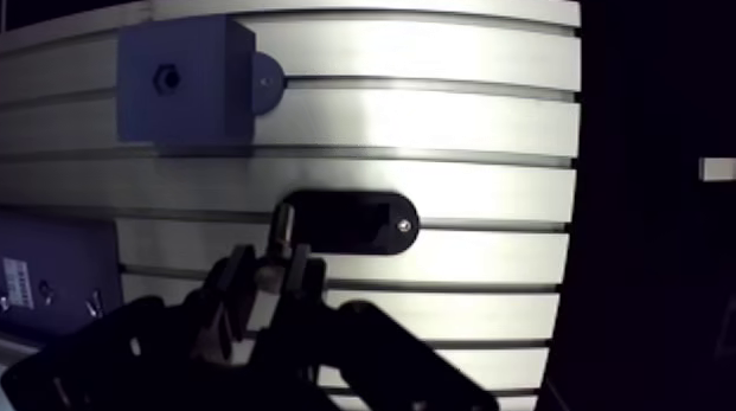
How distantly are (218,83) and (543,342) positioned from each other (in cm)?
31.8

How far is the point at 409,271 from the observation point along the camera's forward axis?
33.8 cm

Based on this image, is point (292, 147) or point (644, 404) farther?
point (644, 404)

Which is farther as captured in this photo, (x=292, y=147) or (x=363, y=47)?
(x=292, y=147)

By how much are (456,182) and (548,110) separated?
8.8 centimetres

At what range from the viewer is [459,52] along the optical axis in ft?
1.00

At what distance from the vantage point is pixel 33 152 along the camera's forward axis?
329 millimetres

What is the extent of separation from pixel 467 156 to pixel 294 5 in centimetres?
16.7

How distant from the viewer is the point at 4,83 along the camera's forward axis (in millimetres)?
316

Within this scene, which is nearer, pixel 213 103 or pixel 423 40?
pixel 213 103

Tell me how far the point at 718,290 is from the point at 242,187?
1.76 m

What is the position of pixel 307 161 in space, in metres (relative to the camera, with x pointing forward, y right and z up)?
(0.324, -0.043, 0.032)

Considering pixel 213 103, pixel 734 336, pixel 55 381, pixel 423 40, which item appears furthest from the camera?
pixel 734 336

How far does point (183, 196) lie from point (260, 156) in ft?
0.23

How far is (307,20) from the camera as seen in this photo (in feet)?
0.99

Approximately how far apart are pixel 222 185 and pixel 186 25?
13.0 centimetres

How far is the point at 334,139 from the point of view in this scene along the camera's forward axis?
0.32 meters

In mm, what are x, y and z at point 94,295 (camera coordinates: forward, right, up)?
(344, -242, -79)

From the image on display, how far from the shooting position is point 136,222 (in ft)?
1.11

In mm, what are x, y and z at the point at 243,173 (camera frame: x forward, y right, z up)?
(328, -92, 24)

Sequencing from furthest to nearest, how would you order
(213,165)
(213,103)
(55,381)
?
(213,165)
(213,103)
(55,381)

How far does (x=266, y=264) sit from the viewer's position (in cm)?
17.2

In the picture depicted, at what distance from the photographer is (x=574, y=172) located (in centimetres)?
31.7
